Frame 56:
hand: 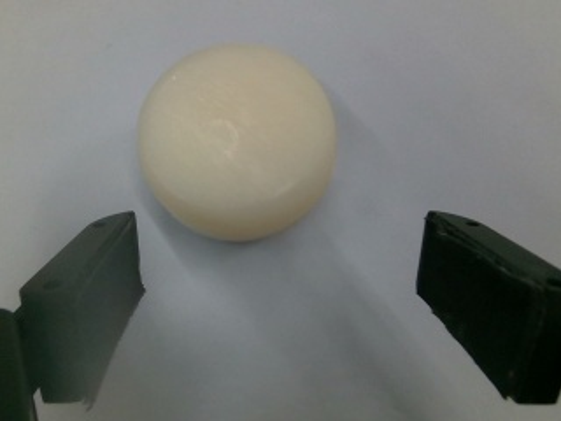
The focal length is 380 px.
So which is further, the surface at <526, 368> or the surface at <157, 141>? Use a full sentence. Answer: Of the two, the surface at <526, 368> and the surface at <157, 141>, the farther is the surface at <157, 141>.
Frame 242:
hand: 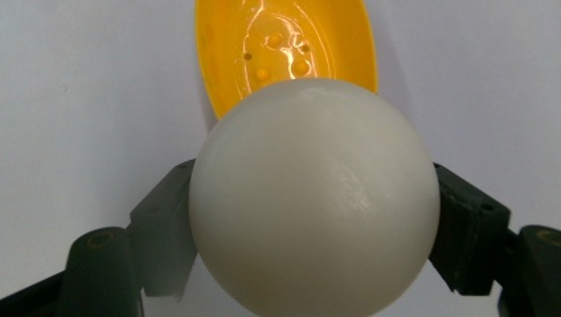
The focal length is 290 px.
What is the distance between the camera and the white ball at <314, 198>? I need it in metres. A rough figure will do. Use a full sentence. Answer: The distance from the camera to the white ball at <314, 198> is 0.07 meters.
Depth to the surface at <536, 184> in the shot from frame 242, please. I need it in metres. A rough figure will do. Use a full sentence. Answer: Along the camera's viewing axis, the surface at <536, 184> in the shot from frame 242 is 0.17 meters out.
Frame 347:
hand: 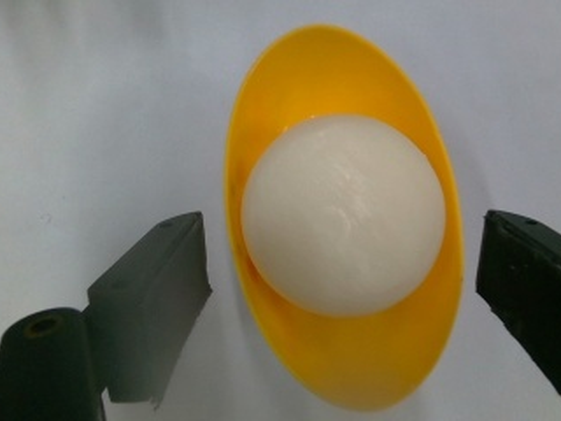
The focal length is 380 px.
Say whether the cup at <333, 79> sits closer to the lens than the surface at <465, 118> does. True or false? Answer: True
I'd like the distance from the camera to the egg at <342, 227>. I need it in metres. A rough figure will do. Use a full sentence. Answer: Relative to the camera, the egg at <342, 227> sits at a depth of 0.10 meters.
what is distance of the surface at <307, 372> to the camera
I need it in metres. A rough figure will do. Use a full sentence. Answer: The surface at <307, 372> sits 0.12 meters from the camera.
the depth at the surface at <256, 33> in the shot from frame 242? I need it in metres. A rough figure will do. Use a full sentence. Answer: From where the picture was taken, the surface at <256, 33> in the shot from frame 242 is about 0.17 meters away.
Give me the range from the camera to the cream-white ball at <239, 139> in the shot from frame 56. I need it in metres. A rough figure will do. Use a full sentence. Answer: Seen from the camera, the cream-white ball at <239, 139> in the shot from frame 56 lies at a depth of 0.12 meters.
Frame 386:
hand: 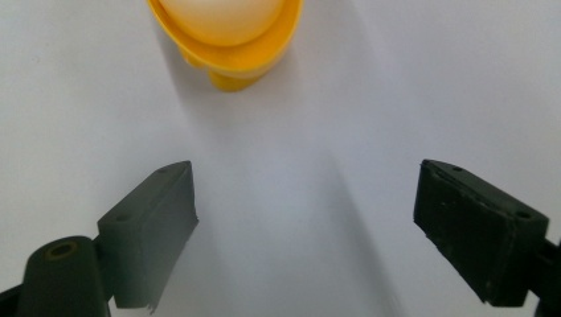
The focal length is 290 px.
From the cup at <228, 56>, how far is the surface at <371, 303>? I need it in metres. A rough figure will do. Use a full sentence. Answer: The segment joining the cup at <228, 56> and the surface at <371, 303> has a length of 0.15 meters.
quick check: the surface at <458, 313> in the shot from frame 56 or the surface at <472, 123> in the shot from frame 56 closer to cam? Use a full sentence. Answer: The surface at <458, 313> in the shot from frame 56 and the surface at <472, 123> in the shot from frame 56 differ in depth, and the closer of them is the surface at <458, 313> in the shot from frame 56.
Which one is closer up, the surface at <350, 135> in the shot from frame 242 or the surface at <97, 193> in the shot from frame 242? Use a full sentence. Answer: Weighing the surface at <350, 135> in the shot from frame 242 against the surface at <97, 193> in the shot from frame 242 for camera distance, the nearer is the surface at <350, 135> in the shot from frame 242.
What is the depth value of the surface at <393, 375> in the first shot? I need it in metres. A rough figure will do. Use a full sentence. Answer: The scene depth at the surface at <393, 375> in the first shot is 0.13 meters.
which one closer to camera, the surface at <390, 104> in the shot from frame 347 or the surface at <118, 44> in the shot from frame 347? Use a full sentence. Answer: From the camera's viewpoint, the closer of the surface at <390, 104> in the shot from frame 347 and the surface at <118, 44> in the shot from frame 347 is the surface at <390, 104> in the shot from frame 347.
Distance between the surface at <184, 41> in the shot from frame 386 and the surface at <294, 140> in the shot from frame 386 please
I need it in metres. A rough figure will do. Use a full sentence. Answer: The segment joining the surface at <184, 41> in the shot from frame 386 and the surface at <294, 140> in the shot from frame 386 has a length of 0.08 meters.
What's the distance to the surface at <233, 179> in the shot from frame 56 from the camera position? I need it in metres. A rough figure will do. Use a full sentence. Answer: The distance between the camera and the surface at <233, 179> in the shot from frame 56 comes out to 0.12 meters.
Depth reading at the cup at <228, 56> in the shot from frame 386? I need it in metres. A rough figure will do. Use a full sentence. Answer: The cup at <228, 56> in the shot from frame 386 appears at a camera distance of 0.14 meters.
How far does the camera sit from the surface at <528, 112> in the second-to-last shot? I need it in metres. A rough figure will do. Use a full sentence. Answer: Looking through the camera, the surface at <528, 112> in the second-to-last shot is about 0.17 meters away.
